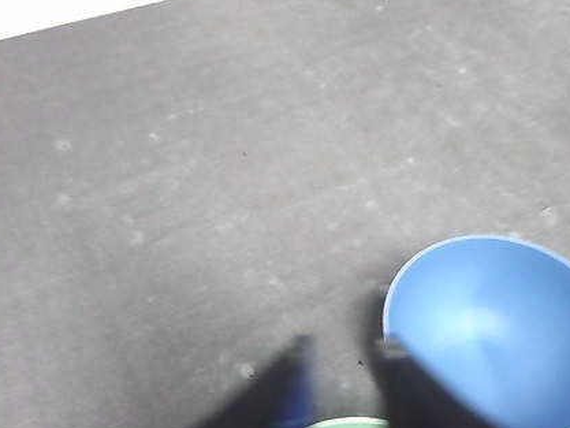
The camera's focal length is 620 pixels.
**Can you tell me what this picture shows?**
A blue bowl sits on a worn grey surface, with a pale green rim peeking in at the bottom edge beside blurry dark gripper fingers.

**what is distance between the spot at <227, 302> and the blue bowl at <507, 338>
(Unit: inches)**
~8.3in

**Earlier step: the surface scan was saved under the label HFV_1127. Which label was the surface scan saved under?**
HFV_1127

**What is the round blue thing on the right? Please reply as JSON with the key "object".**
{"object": "bowl"}

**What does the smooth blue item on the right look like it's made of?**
Probably plastic

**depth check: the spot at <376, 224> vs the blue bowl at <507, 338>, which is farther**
The spot at <376, 224>

